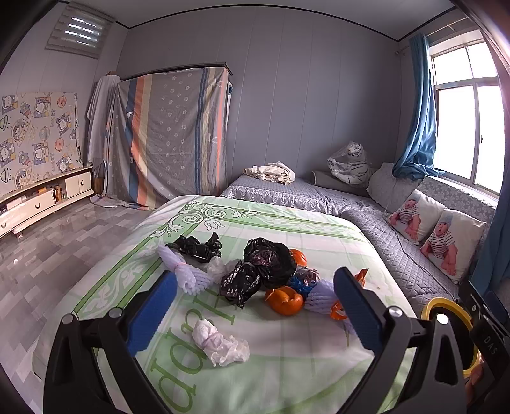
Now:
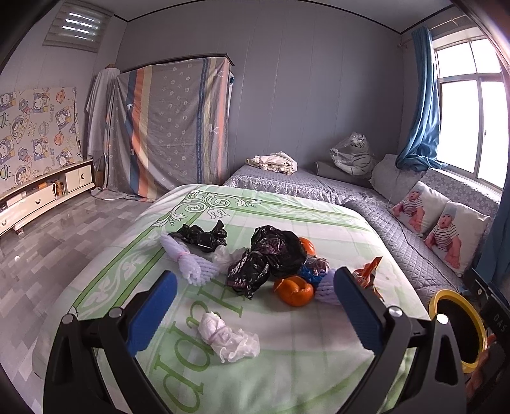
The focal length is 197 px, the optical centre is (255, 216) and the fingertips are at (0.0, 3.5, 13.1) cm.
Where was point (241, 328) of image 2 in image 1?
[232, 334]
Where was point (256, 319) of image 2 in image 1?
[247, 327]
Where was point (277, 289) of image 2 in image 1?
[268, 299]
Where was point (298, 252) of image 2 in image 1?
[288, 264]
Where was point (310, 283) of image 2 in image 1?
[300, 293]
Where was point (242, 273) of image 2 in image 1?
[234, 283]
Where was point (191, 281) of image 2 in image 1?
[186, 290]
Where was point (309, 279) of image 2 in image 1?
[300, 289]
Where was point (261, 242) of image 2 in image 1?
[253, 254]
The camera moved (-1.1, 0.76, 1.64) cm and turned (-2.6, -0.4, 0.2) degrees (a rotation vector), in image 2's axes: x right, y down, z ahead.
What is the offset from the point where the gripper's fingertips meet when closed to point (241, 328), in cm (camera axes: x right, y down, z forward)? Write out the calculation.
In image 1: (232, 334)
Lens distortion: too large to triangulate
Estimated depth ≈ 24.1 cm
Right of the camera ≈ -1.9 cm
Down from the camera ≈ 15.5 cm
Offset = (right, down, depth) - fingertips = (-1.9, 15.5, 24.1) - (0.0, 3.5, 13.1) = (-1.9, 12.0, 11.0) cm
Would the fingertips close on that exact spot? no
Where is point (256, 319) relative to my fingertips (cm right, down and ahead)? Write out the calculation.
In image 1: (247, 327)
Lens distortion: too large to triangulate
Estimated depth ≈ 25.9 cm
Right of the camera ≈ 0.2 cm
Down from the camera ≈ 15.1 cm
Offset = (right, down, depth) - fingertips = (0.2, 15.1, 25.9) - (0.0, 3.5, 13.1) = (0.2, 11.6, 12.8) cm
Would the fingertips close on that exact spot? no
